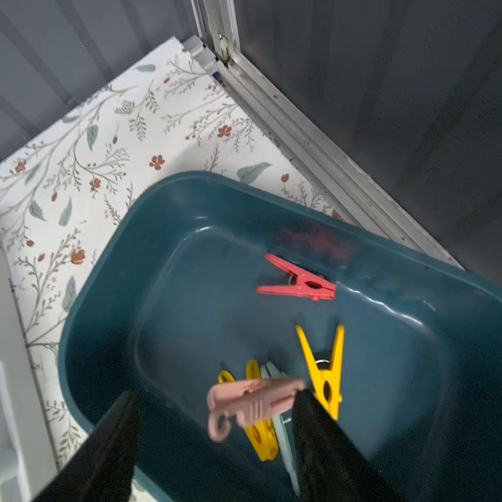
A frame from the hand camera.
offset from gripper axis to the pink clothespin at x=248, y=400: right: 0.013 m; down: 0.040 m
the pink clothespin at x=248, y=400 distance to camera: 0.141 m
